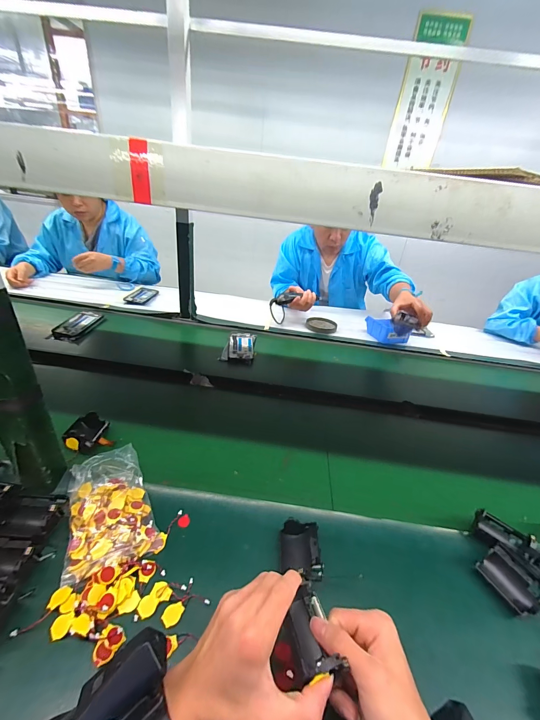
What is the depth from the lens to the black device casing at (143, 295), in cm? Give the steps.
Edges: (123, 300), (158, 291)
Real size parallel to the image plane: about 14.4 cm
Size in pixels = sqrt((158 - 123)^2 + (300 - 291)^2) = 36 px
Focal length: about 300 px
Depth = focal length * real size / size in pixels = 300 * 14.4 / 36 = 120.0 cm
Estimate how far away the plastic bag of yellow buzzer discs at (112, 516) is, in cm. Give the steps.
Edges: (90, 457), (127, 563)
Real size parallel to the image plane: about 15.7 cm
Size in pixels = sqrt((127 - 90)^2 + (563 - 457)^2) = 112 px
Depth = focal length * real size / size in pixels = 300 * 15.7 / 112 = 42.1 cm
